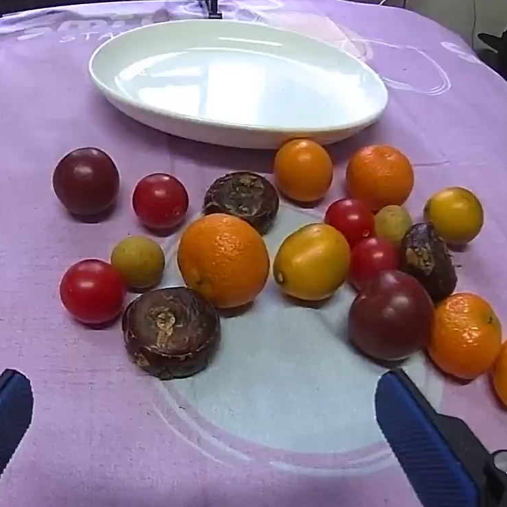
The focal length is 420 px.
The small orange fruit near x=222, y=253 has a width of 44 millimeters.
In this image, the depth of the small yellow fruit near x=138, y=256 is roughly 198 millimeters.
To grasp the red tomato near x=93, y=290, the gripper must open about 30 millimeters.
